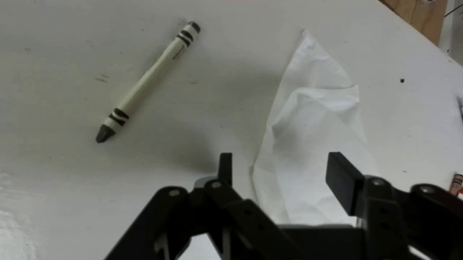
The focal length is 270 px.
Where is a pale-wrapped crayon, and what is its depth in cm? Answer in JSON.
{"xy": [147, 79], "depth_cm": 15.3}
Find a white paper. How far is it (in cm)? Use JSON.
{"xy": [314, 141], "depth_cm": 21.6}
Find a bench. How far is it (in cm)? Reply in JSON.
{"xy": [90, 199], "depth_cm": 14.3}
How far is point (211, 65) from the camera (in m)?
0.173
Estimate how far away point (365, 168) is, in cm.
24.7
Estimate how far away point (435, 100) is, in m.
0.300
